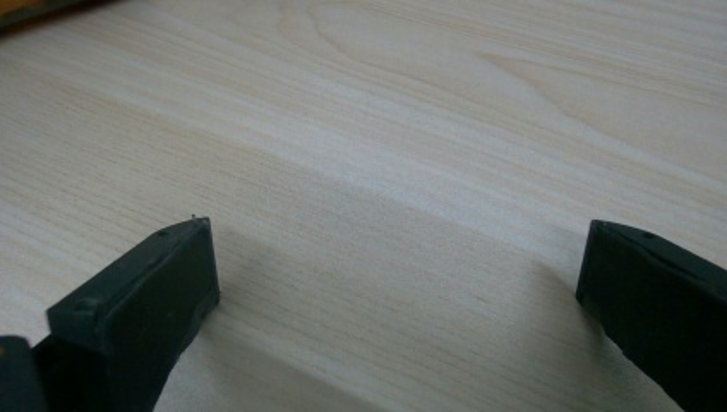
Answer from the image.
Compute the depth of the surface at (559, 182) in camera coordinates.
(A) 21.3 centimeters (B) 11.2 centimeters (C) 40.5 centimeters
B
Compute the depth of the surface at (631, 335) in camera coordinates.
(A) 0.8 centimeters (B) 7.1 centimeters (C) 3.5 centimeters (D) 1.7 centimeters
B
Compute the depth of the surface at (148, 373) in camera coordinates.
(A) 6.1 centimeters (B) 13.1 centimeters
A
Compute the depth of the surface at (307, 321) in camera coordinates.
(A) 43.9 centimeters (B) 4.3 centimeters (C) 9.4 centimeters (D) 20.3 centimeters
C
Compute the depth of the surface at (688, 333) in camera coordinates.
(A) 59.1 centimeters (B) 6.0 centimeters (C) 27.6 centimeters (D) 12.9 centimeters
B
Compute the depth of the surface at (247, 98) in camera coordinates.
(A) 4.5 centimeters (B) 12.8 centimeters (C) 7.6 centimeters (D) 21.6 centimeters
B
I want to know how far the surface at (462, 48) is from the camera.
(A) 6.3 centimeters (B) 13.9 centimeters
B
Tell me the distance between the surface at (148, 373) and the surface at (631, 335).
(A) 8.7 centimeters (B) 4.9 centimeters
A
